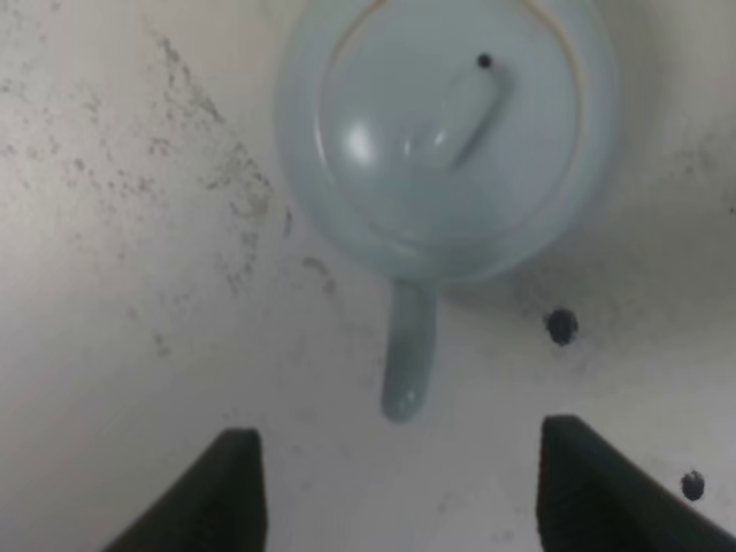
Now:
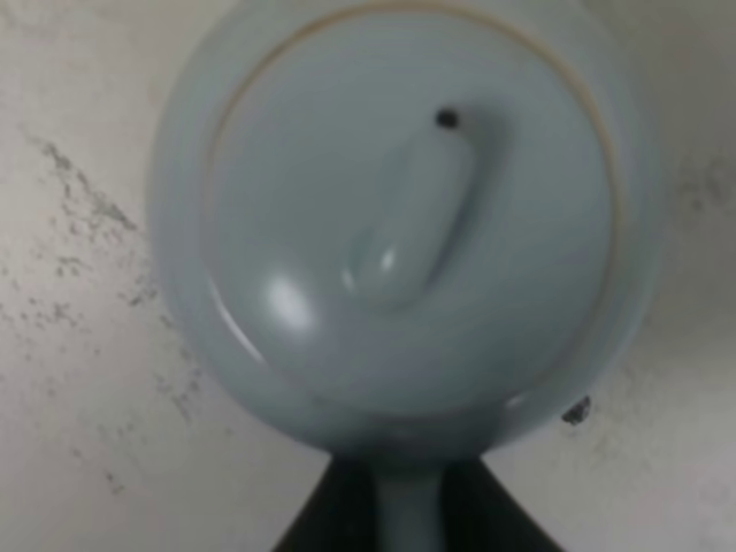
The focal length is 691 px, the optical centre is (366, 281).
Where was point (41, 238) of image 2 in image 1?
[141, 118]
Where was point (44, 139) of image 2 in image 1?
[160, 33]
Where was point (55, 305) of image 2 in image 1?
[141, 179]
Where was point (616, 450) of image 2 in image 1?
[593, 372]
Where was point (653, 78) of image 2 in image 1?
[669, 60]
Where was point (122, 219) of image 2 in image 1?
[213, 112]
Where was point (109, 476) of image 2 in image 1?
[159, 338]
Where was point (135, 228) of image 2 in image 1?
[223, 121]
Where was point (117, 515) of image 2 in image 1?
[160, 374]
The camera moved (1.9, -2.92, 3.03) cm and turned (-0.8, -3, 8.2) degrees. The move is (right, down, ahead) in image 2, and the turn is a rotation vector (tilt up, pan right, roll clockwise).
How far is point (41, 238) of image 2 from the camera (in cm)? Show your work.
In image 1: (141, 118)
Lens distortion: small
Without the rotation = (141, 118) rotated by (0.8, 3, -8.2) degrees = (158, 141)
Shift in x = 158 - 41 = 117 px
Pixels from centre = 158 - 366 = -208 px
Depth = (focal length * move right - pixels from centre * move ahead) / shift = (691 * 1.9 - (-208) * 3.03) / 117 = (1312.9 - (-630.24)) / 117 = 1943.14 / 117 = 16.6 cm
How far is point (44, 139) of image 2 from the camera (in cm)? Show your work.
In image 1: (160, 33)
Lens distortion: small
Without the rotation = (160, 33) rotated by (0.8, 3, -8.2) degrees = (164, 55)
Shift in x = 164 - 44 = 120 px
Pixels from centre = 164 - 366 = -202 px
Depth = (focal length * move right - pixels from centre * move ahead) / shift = (691 * 1.9 - (-202) * 3.03) / 120 = (1312.9 - (-612.06)) / 120 = 1924.96 / 120 = 16.0 cm
